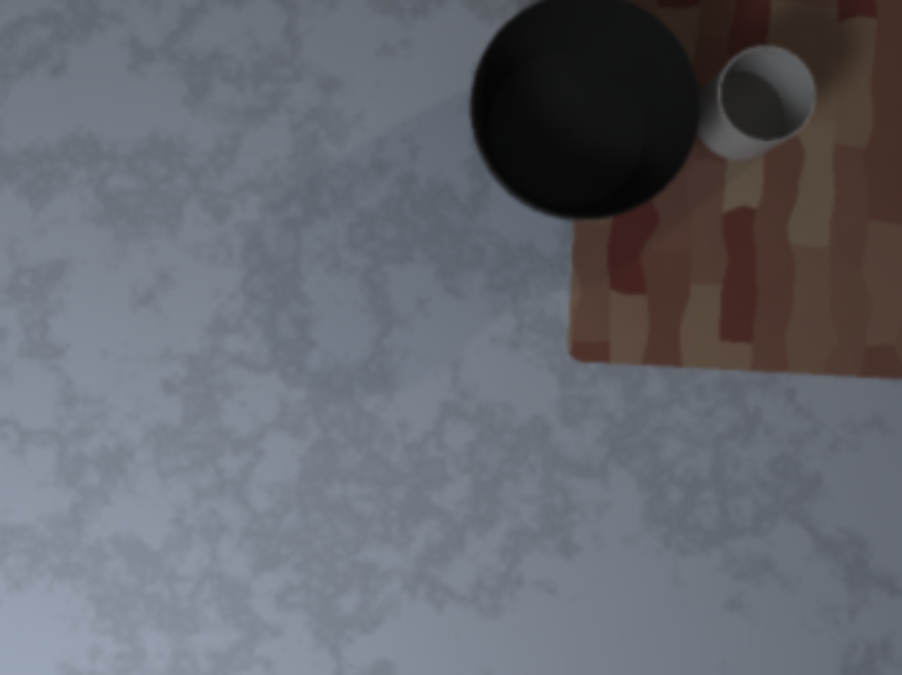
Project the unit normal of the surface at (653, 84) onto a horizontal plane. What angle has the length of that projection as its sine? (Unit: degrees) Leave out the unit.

72

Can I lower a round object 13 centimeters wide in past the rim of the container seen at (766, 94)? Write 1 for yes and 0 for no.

0

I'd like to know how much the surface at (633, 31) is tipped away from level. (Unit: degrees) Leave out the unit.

78

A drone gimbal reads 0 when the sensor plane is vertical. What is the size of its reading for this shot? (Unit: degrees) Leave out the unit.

85

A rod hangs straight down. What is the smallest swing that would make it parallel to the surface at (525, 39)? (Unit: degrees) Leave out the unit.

15

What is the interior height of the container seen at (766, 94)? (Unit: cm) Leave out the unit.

7

